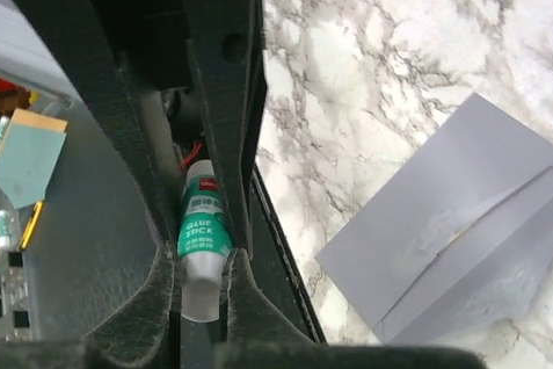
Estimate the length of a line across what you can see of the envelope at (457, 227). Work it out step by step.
True span ≈ 15.8 cm
Edges: (399, 171), (531, 299)
Apparent span = √((531 - 399)² + (299 - 171)²) = 184 px
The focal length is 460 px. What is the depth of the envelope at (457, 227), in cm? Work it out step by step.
Distance from the camera = focal length × true span / apparent span = 460 × 15.8 / 184 = 39.5 cm
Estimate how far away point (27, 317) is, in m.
0.804
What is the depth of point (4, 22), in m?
0.411
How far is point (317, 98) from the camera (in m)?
0.521
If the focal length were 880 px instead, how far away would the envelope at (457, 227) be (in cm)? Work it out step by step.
Distance from the camera = focal length × true span / apparent span = 880 × 15.8 / 184 = 75.6 cm
